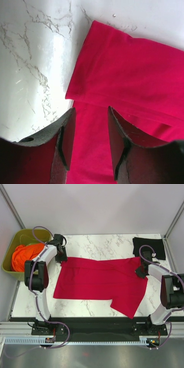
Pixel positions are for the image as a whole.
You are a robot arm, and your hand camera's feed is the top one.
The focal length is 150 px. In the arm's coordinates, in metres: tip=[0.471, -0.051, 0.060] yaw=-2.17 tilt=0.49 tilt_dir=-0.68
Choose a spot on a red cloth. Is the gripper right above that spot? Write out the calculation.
Red cloth: at (140, 65)
Going straight down, the gripper lands at: (90, 95)
Gap right in the image ≈ 0.058 m
Gap up in the image ≈ 0.037 m
Image right, in the arm's axes = (cos(yaw), sin(yaw)) = (cos(-2.17), sin(-2.17)) = (-0.564, -0.826)
Image up, in the arm's axes = (-sin(yaw), cos(yaw)) = (0.826, -0.564)
Move = gap right × image right + gap up × image up = 0.058 × (-0.564, -0.826) + 0.037 × (0.826, -0.564) = (-0.002, -0.069) m
New position = tip + move = (0.471, -0.051) + (-0.002, -0.069) = (0.469, -0.120) m
Distance to move = √((-0.002)² + (-0.069)²) = 0.069 m
Lined up (within 0.02 m)? 0.069 ≥ 0.02, so no
